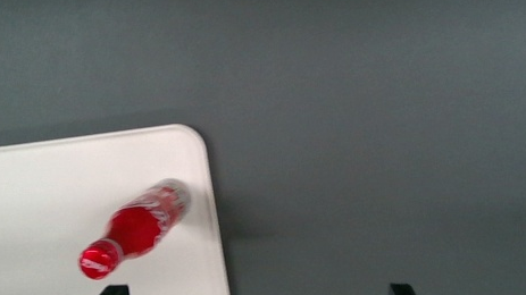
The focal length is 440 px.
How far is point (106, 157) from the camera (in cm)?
49.2
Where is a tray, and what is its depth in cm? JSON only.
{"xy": [6, 233], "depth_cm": 51.1}
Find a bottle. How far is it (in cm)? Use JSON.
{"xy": [135, 230], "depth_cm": 37.0}
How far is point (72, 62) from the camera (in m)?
0.481
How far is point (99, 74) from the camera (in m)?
0.482
